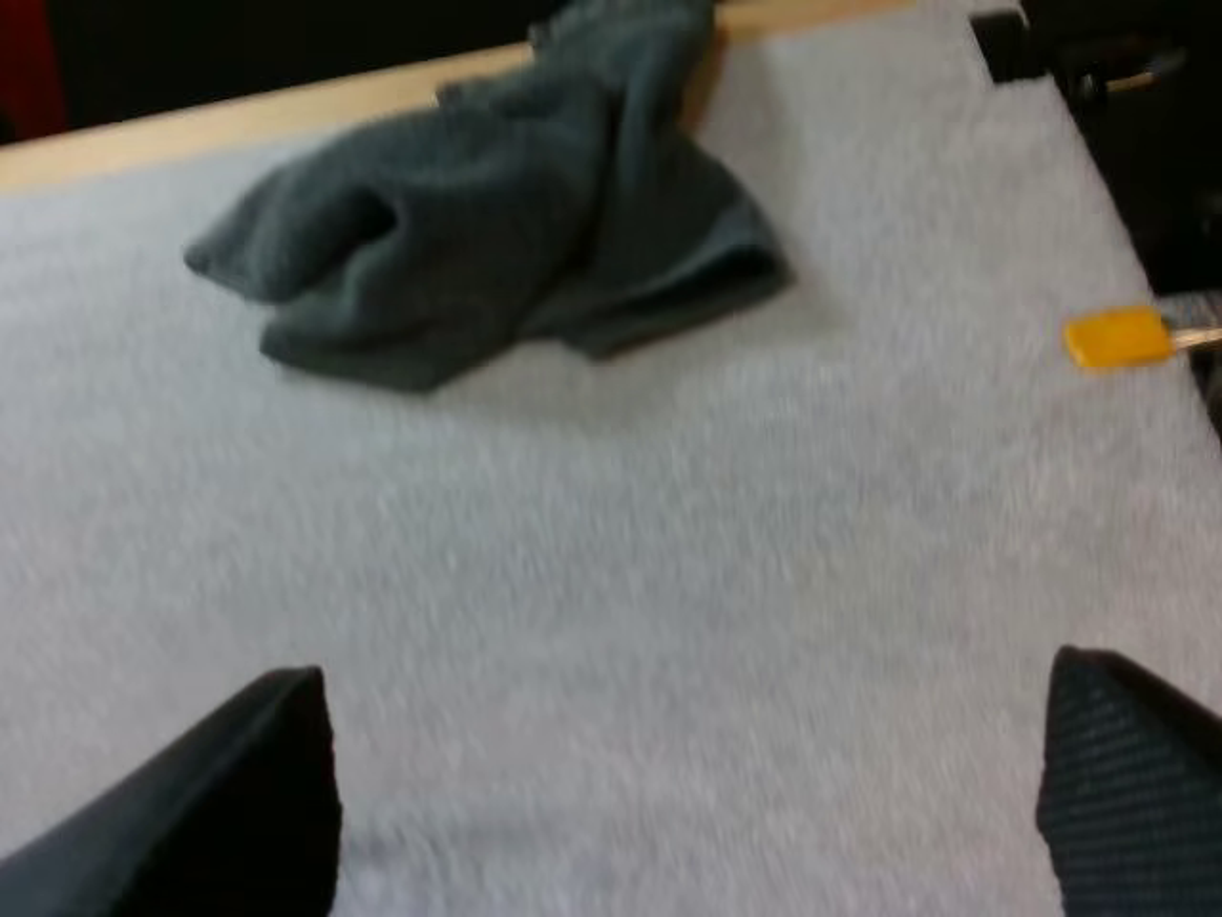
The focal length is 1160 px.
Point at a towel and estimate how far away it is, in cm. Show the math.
Pixel: (545, 205)
Edge pixels: (247, 297), (693, 144)
Size in the image = √((693 − 247)² + (297 − 144)²) = 472 px
True size ≈ 22.5 cm
Depth = focal length × true size / size in the image = 1160 × 22.5 / 472 = 55.3 cm
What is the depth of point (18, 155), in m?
0.736
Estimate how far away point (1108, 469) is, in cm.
40.5
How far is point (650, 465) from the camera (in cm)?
45.0
